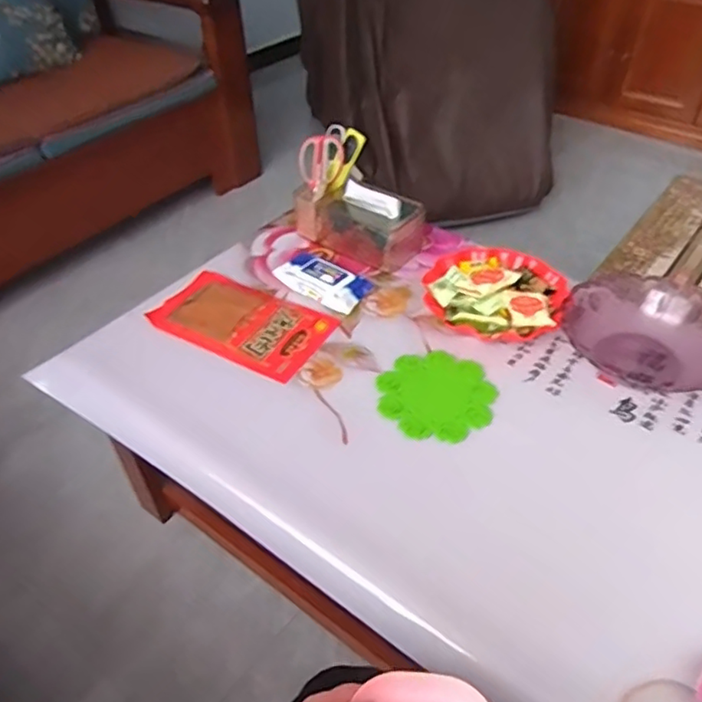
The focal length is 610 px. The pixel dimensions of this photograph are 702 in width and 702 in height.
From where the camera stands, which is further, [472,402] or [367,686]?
[472,402]

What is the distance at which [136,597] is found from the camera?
1.14 m

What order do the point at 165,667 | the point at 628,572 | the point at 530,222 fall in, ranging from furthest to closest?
the point at 530,222 > the point at 165,667 > the point at 628,572

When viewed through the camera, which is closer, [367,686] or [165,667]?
[367,686]

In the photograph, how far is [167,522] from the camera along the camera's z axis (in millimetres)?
1189

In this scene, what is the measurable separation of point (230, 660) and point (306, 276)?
0.68m

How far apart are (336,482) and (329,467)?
22 millimetres

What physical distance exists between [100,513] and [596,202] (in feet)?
5.90

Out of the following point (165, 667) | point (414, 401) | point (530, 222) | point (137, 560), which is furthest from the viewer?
point (530, 222)

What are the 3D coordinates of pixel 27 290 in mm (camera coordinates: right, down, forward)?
(-857, -156, 1621)

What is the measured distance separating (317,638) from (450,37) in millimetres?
1613

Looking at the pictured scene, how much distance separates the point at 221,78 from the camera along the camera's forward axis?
1898mm

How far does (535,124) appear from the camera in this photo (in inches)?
72.22

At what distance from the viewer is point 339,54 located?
6.107 ft

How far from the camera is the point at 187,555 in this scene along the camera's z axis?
3.796 ft

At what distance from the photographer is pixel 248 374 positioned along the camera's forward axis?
91.8 centimetres

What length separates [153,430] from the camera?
0.90 metres

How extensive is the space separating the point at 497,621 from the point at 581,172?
6.263ft

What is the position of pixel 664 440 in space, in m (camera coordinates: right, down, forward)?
(0.426, 0.123, 0.819)

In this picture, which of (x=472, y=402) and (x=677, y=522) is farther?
(x=472, y=402)

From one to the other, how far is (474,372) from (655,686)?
460mm

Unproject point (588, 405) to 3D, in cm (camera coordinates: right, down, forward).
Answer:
(34.0, 7.9, 86.6)

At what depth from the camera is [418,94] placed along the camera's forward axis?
1.83 metres
